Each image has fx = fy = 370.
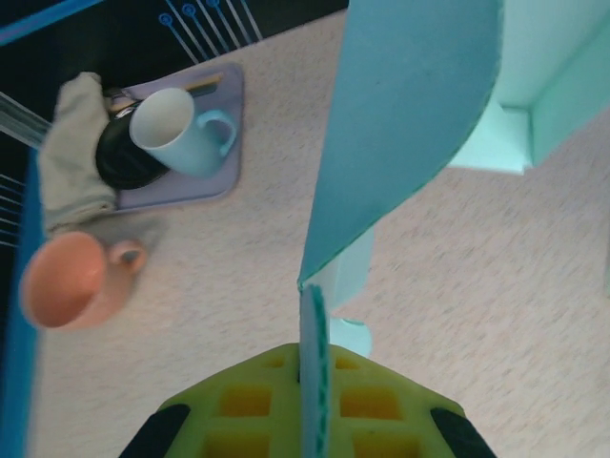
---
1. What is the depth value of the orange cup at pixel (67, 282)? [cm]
46.7 cm
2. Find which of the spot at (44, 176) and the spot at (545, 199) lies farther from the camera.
the spot at (44, 176)
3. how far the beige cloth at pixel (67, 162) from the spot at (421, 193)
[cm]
50.6 cm
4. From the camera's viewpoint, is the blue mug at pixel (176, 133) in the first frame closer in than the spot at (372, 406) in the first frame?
nope
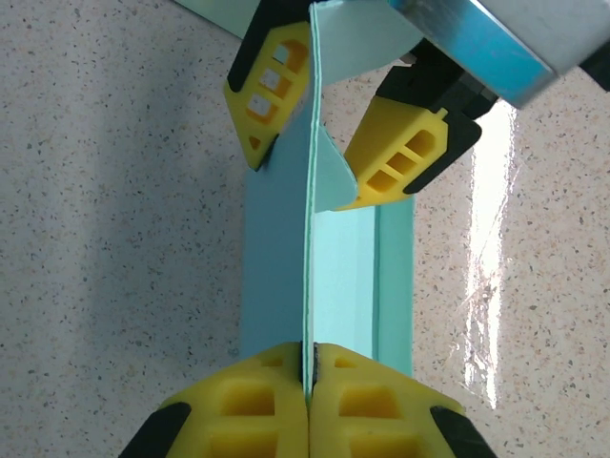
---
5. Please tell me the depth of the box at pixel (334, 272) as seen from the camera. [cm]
26.0 cm
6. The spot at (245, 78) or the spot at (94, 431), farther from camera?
the spot at (94, 431)
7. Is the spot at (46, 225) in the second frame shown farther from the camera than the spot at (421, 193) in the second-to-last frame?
nope
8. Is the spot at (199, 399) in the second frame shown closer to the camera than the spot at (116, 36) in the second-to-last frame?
yep
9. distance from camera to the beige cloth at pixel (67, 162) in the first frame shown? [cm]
54.7 cm
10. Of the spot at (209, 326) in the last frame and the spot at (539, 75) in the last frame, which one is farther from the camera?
the spot at (209, 326) in the last frame
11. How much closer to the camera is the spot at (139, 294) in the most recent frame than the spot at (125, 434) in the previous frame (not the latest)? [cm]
15.4 cm
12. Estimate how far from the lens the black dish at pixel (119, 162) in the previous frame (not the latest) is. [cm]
53.4 cm
